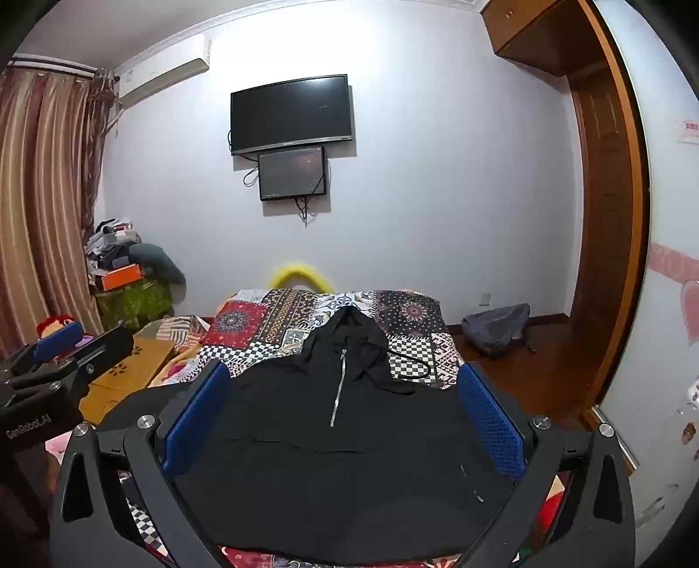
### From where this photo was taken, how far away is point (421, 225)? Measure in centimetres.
155.3 cm

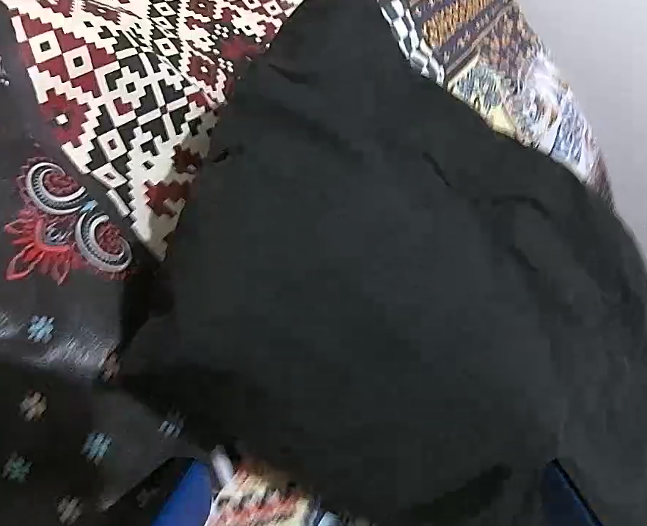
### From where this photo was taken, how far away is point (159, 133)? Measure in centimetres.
14.9 cm

